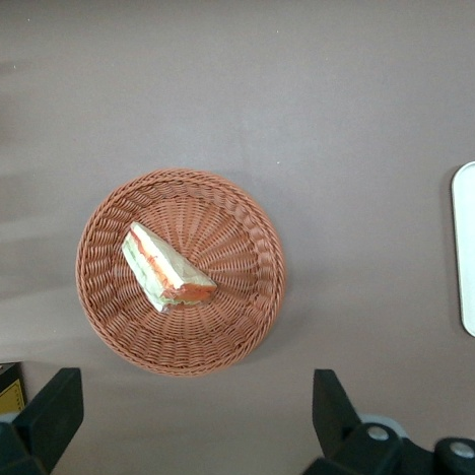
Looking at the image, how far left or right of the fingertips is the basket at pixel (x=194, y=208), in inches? 1.5 inches left.
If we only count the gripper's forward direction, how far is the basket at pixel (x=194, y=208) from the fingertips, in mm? 423 millimeters.
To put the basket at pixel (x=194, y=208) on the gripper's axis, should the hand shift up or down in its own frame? Up.
